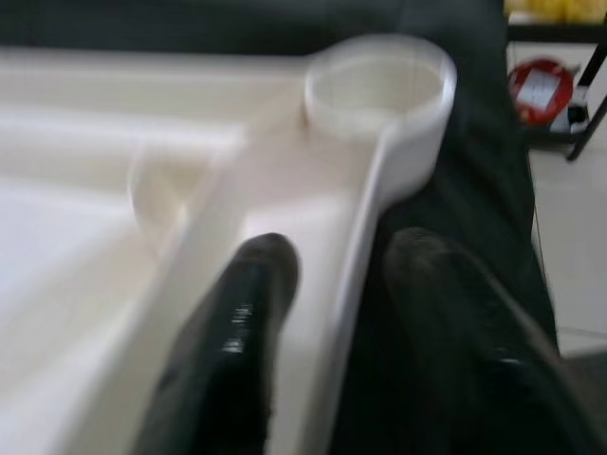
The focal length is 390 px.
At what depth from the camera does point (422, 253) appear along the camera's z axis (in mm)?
82

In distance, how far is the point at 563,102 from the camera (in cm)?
110.3

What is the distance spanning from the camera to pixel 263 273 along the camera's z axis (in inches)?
2.92

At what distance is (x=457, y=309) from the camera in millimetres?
66

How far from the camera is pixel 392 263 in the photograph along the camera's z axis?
94 millimetres

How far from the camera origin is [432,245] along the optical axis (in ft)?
0.275

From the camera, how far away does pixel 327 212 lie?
16.4 cm
